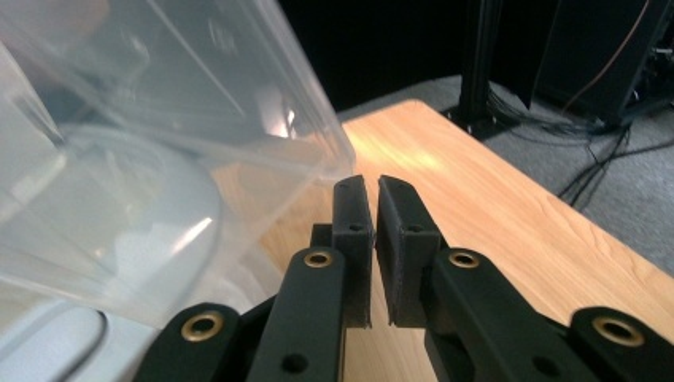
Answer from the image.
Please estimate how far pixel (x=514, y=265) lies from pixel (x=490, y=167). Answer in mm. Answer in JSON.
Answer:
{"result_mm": 163}
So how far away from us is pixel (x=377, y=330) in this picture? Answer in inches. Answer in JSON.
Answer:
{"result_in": 13.3}
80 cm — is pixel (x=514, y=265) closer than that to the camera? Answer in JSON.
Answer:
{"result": true}
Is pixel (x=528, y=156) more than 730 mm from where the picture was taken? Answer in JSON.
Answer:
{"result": true}
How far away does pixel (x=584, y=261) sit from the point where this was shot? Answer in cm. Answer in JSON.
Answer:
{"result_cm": 35.6}
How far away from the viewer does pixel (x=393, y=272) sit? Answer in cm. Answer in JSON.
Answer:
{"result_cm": 8.3}
